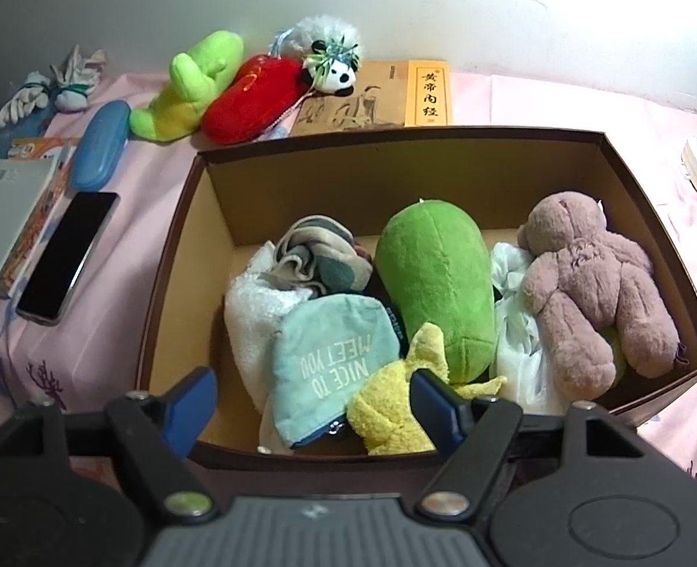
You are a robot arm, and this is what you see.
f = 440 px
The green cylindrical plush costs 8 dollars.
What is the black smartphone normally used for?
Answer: communication
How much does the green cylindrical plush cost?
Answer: 8 dollars
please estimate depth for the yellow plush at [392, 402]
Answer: approx. 24.9 cm
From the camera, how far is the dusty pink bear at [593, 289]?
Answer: approx. 24.9 cm
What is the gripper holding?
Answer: nothing
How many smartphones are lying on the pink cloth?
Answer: one
